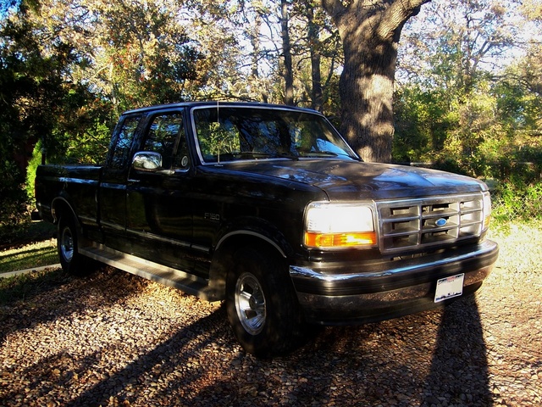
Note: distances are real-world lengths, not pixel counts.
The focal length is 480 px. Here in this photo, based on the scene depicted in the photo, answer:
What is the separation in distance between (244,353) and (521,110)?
2316 centimetres

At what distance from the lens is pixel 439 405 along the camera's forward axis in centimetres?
288

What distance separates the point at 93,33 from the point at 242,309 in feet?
71.5

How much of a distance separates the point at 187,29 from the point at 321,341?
1832 centimetres

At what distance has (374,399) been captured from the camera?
9.66 ft

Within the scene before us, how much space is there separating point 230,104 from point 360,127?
3.73 meters

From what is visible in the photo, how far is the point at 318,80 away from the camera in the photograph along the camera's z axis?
67.5 feet

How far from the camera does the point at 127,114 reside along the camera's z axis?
17.7ft

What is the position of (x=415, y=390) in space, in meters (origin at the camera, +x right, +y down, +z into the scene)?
(0.92, 1.19, 3.05)

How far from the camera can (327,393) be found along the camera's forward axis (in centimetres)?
303

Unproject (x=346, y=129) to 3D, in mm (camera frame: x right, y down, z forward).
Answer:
(1266, -1237, 7984)

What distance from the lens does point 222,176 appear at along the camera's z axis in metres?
3.75

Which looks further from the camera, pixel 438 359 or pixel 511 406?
pixel 438 359

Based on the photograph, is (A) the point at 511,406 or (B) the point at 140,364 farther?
(B) the point at 140,364

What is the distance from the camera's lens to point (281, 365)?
345 cm

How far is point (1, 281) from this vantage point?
19.2 feet

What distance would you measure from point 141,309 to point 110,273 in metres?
1.54

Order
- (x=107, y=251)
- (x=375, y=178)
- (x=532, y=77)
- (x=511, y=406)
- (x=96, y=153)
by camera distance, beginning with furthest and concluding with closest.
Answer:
(x=532, y=77) → (x=96, y=153) → (x=107, y=251) → (x=375, y=178) → (x=511, y=406)

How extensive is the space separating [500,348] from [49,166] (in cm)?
569

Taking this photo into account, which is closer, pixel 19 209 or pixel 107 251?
pixel 107 251

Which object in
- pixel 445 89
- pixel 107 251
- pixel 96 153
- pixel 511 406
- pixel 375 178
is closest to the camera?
pixel 511 406

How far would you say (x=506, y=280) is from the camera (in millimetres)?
5434

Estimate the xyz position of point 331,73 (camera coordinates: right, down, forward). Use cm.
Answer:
(255, -547, 2012)
